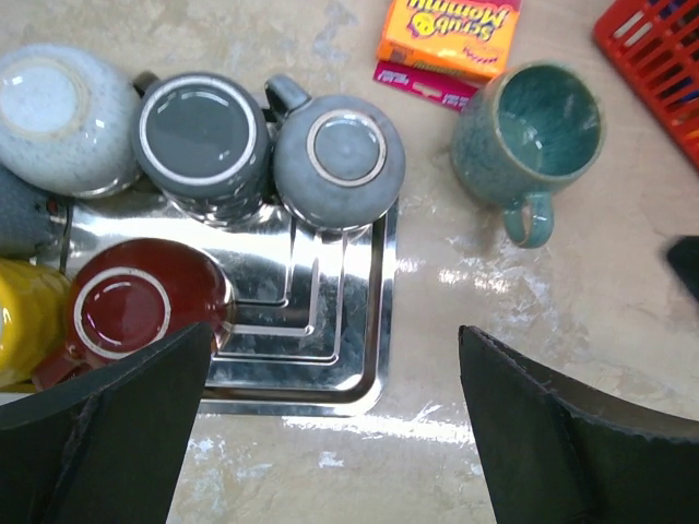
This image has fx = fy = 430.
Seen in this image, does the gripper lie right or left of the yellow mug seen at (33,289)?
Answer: Right
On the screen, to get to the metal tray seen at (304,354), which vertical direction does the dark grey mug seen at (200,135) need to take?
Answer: Down
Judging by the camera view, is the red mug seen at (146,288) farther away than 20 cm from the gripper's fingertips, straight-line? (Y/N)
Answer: N
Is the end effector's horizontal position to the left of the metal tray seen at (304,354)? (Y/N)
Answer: N
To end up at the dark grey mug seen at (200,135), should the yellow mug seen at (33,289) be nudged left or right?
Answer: Right
